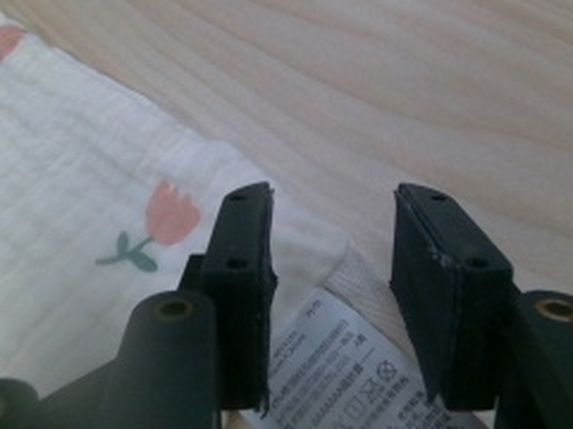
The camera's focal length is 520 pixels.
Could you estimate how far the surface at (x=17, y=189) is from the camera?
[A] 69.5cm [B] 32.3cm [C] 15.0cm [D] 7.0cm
C
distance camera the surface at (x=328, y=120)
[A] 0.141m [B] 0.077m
A
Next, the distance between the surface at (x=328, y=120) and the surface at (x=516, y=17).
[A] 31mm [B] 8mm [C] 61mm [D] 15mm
C
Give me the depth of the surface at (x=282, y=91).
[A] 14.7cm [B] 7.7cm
A
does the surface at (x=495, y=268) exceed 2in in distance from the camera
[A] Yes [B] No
A
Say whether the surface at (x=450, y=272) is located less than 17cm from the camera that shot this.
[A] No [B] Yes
B
